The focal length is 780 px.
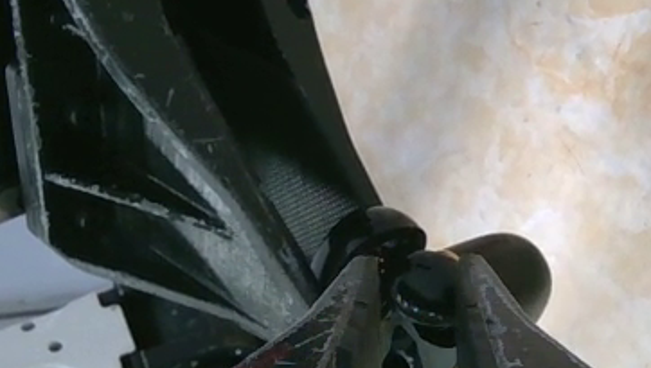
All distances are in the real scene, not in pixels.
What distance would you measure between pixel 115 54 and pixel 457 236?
31.0 cm

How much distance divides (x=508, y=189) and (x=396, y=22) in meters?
0.141

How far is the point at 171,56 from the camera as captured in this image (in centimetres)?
17.2

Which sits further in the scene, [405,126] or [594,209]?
[405,126]

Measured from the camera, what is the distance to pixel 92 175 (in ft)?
0.643

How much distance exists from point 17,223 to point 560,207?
53.5cm

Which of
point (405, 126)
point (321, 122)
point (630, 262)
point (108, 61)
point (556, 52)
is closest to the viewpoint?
point (108, 61)

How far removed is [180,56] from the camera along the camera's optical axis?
0.174m

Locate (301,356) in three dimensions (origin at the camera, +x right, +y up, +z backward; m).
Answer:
(-0.003, -0.021, -0.096)

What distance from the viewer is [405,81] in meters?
0.483

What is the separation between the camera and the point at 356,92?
525 millimetres

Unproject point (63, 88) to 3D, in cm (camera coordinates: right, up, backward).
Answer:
(-5.8, 2.2, -18.6)

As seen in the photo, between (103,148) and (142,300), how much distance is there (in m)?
0.272

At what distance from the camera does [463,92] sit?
439mm

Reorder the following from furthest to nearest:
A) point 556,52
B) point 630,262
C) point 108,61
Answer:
point 556,52, point 630,262, point 108,61

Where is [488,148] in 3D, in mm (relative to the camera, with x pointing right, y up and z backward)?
(91, 20, -423)

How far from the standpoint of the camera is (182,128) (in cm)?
16.9

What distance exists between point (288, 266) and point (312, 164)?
0.105 feet

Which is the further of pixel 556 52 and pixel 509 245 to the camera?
pixel 556 52

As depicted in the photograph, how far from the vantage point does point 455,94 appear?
0.443 m

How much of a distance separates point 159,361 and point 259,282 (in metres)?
0.269

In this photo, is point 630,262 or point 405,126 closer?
point 630,262

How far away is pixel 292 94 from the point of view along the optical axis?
19.2 centimetres
